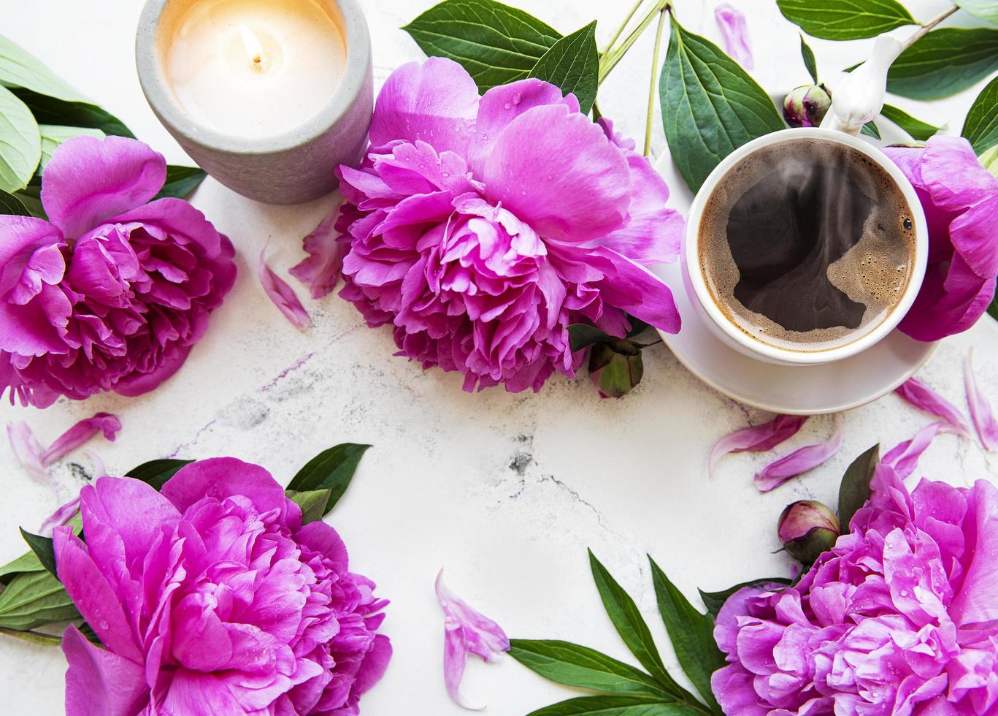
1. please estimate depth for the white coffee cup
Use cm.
50.2 cm
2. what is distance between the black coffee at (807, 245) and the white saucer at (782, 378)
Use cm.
5.7 cm
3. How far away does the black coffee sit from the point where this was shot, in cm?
51.2 cm
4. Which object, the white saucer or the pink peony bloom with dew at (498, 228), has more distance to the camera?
the white saucer
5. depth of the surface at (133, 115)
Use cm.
57.0 cm
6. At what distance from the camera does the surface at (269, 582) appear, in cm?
48.9 cm
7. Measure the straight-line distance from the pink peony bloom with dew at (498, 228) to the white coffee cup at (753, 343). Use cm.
11.0 cm
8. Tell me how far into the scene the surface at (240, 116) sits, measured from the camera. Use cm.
50.0 cm
